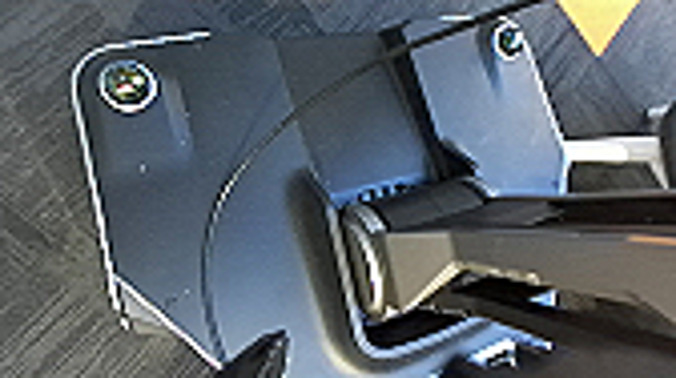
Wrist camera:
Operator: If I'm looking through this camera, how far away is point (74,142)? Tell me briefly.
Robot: Point (74,142) lies at roughly 0.613 meters from the camera.
